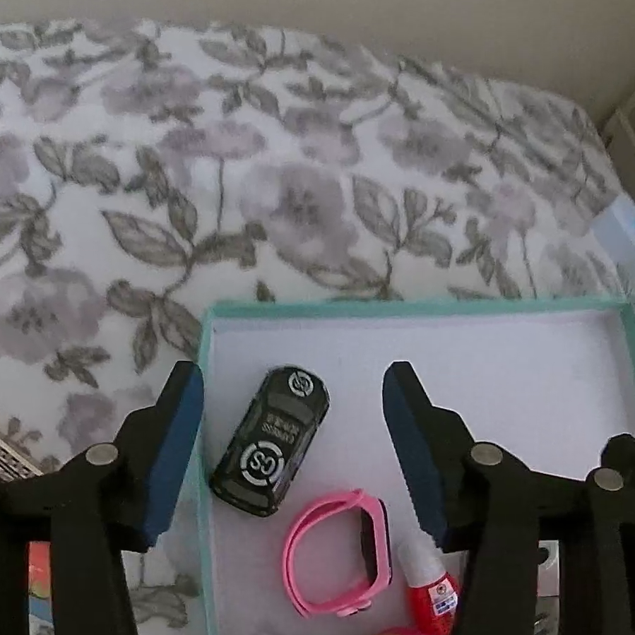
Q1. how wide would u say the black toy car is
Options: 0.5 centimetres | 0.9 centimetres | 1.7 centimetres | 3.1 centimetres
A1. 3.1 centimetres

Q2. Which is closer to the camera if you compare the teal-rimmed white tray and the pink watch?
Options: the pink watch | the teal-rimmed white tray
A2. the pink watch

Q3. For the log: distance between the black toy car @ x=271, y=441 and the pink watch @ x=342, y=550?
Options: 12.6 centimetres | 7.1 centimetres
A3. 7.1 centimetres

